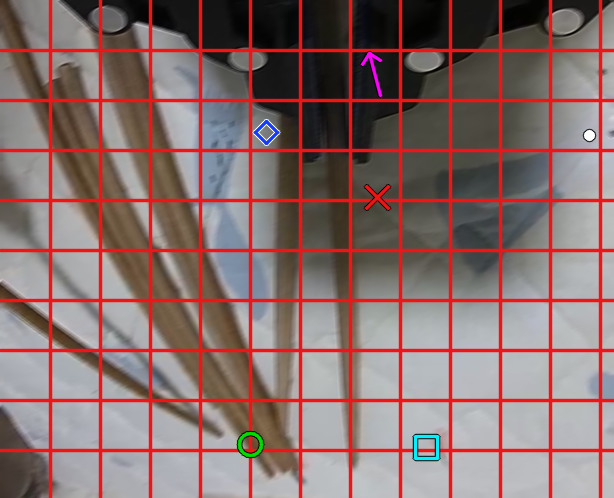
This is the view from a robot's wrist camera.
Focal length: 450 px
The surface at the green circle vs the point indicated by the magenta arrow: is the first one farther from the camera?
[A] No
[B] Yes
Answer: B
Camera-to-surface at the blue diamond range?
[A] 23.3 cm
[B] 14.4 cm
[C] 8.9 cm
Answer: B
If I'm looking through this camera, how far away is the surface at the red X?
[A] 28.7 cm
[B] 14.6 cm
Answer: B
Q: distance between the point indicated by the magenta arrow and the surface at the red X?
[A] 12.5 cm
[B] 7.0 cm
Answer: B
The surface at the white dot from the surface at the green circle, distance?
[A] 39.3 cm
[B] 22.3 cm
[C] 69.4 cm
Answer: B
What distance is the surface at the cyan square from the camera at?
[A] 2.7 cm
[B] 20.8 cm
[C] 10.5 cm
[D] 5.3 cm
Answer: B
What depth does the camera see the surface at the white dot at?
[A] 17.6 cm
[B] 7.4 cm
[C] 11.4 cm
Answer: C
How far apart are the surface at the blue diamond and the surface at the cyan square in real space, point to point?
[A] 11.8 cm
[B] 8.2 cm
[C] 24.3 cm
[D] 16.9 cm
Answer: D
